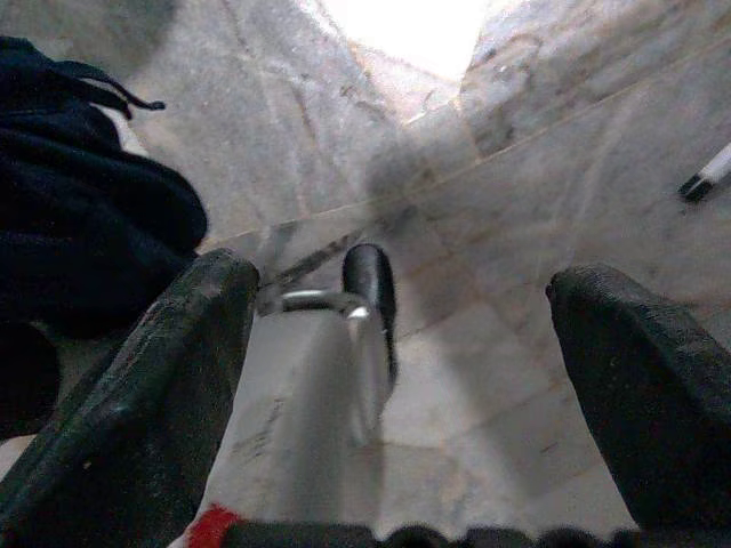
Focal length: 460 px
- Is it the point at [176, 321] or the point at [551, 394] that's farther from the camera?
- the point at [551, 394]
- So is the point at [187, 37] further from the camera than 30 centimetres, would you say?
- yes
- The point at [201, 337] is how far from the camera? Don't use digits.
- seven centimetres
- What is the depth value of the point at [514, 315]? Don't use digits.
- fifty-eight centimetres
